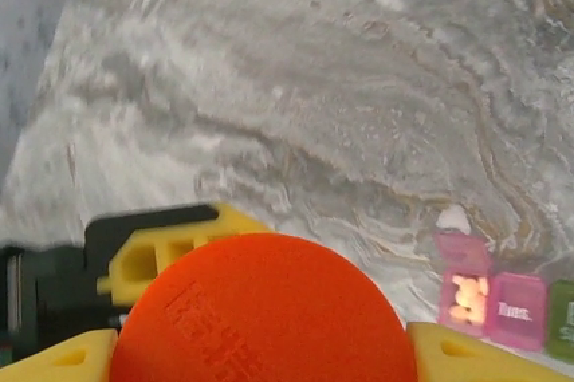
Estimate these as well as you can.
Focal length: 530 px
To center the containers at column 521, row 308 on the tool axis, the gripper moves 14.7 centimeters to the right and 12.5 centimeters down.
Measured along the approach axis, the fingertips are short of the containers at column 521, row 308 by 15.6 centimeters.
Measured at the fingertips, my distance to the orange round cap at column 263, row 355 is 1.5 centimeters.
